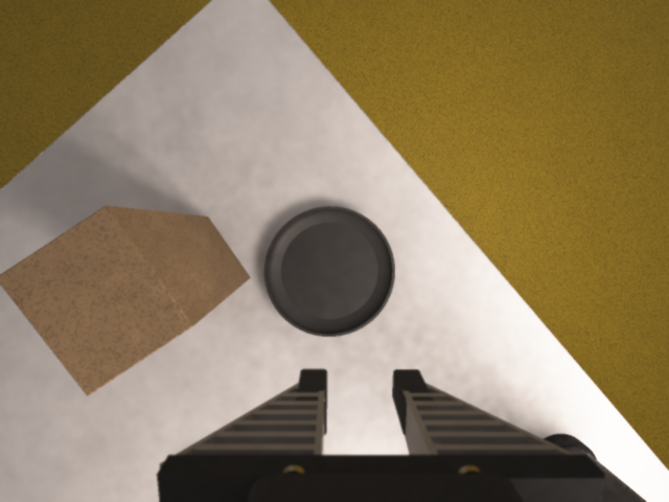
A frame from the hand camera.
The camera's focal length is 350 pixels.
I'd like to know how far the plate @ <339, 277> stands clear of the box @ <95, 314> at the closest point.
1.9 cm

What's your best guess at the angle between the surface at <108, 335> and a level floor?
0 degrees

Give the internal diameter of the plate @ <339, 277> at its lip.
15.4 cm

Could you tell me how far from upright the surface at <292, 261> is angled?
90 degrees

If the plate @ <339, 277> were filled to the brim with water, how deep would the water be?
1.1 cm

